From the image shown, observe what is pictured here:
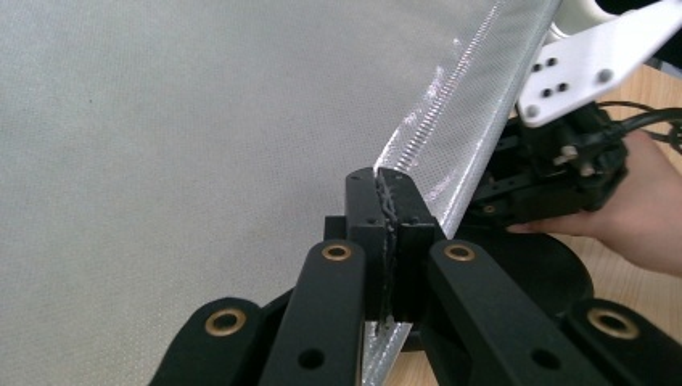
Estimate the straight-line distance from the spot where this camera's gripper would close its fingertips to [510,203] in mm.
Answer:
153

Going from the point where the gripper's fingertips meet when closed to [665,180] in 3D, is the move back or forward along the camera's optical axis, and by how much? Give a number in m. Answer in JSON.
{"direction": "forward", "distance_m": 0.096}

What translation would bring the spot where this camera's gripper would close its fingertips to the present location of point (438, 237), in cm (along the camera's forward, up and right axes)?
(-3.2, -0.4, 1.2)

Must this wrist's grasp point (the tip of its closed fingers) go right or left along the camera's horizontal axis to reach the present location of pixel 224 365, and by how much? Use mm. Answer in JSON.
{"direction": "left", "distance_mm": 28}

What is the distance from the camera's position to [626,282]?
30.9cm

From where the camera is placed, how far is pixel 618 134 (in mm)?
188

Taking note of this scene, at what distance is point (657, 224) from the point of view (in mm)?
209

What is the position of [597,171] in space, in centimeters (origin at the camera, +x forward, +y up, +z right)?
(20.0, 1.2, 14.9)

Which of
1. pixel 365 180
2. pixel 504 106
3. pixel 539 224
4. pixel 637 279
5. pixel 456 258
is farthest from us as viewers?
pixel 637 279

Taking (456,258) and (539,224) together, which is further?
(539,224)

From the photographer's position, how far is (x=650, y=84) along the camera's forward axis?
42.8 cm

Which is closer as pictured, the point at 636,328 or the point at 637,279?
the point at 636,328

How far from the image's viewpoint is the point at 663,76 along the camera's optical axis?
0.436 meters

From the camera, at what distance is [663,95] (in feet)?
1.379

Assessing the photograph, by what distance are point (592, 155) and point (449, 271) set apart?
0.181 m

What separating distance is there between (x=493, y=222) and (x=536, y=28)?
13.1cm

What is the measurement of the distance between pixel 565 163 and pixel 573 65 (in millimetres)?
57

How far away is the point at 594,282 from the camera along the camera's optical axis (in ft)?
1.009

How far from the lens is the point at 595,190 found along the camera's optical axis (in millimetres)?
201

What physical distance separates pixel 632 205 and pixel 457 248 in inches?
8.18

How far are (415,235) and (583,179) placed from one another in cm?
17.9

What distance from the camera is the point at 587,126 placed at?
0.622 feet

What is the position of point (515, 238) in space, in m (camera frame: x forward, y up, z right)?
(0.303, -0.041, 0.154)

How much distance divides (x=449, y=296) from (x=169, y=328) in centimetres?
8.9

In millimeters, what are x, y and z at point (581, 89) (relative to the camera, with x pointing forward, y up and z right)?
(182, 54, 128)

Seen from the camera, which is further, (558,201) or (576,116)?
(558,201)

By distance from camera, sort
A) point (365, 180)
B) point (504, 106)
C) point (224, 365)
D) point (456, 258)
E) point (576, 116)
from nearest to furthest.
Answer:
point (224, 365)
point (456, 258)
point (365, 180)
point (504, 106)
point (576, 116)
